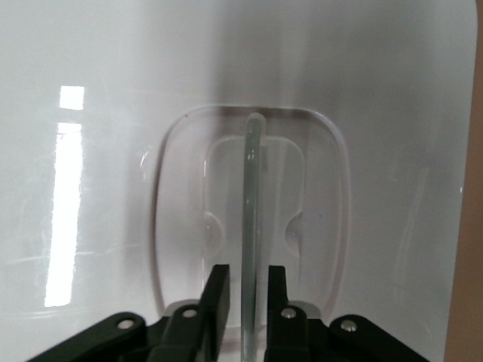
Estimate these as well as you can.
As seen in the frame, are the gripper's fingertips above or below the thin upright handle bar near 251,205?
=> In the frame, the gripper's fingertips are below the thin upright handle bar near 251,205.
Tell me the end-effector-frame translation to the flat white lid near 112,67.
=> It's 2.7 in to the left, 4.1 in up and 0.8 in forward in the gripper's frame.
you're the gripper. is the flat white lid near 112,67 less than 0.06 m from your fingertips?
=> no
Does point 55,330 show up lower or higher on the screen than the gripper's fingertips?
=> In the frame, point 55,330 appears lower than the gripper's fingertips.
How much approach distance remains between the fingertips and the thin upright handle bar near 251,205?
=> Something like 0.8 in.
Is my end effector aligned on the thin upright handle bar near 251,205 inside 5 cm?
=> yes
